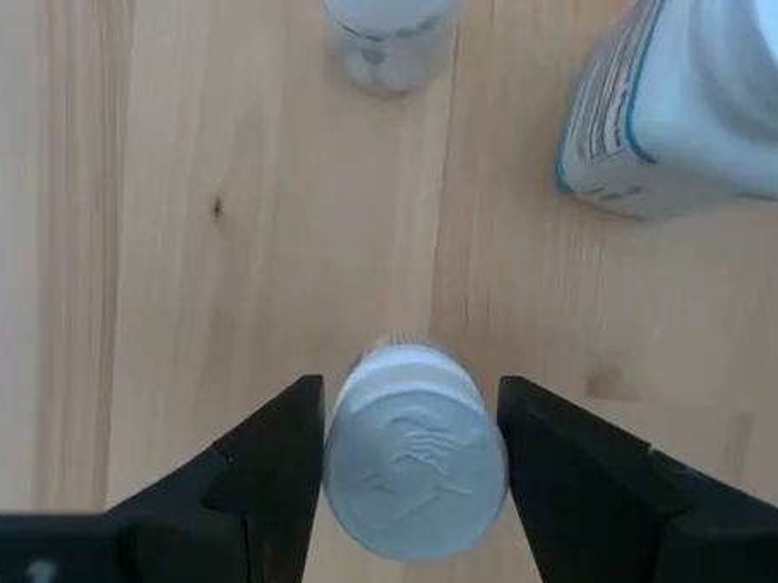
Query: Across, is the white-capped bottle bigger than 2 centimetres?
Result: Yes.
